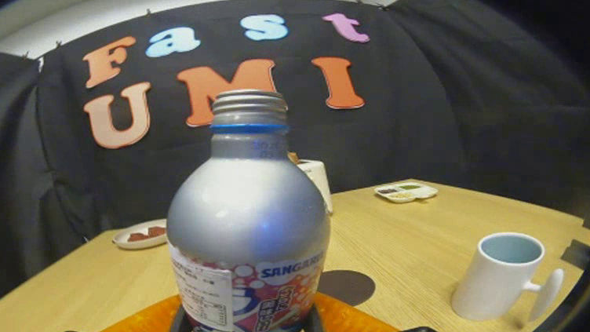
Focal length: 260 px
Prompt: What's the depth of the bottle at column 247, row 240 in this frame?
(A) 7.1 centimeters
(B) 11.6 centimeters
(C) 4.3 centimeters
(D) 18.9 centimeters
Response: A

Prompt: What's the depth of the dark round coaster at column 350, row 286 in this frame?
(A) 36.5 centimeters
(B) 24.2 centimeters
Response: B

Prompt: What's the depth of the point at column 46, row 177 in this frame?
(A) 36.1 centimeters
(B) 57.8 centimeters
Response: B

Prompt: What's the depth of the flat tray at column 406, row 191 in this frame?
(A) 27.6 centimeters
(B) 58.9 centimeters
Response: B

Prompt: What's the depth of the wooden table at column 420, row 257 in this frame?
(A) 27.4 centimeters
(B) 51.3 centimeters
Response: A

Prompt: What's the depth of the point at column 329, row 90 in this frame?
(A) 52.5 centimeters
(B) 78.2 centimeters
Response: B

